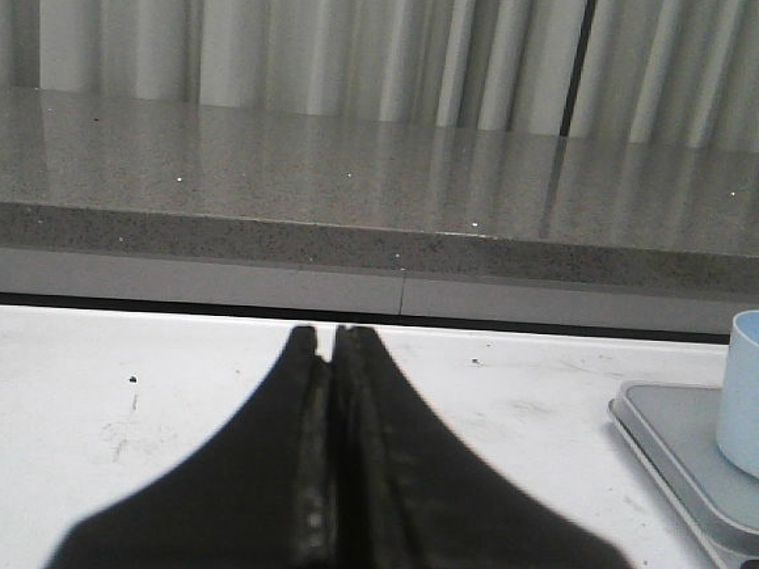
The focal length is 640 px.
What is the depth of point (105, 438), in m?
0.41
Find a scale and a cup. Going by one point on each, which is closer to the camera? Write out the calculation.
Scale: at (667, 421), depth ≈ 42.9 cm
Cup: at (737, 434), depth ≈ 38.0 cm
Compare the depths: 38.0 < 42.9
Answer: cup
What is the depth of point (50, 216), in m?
0.56
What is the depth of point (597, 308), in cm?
62.4
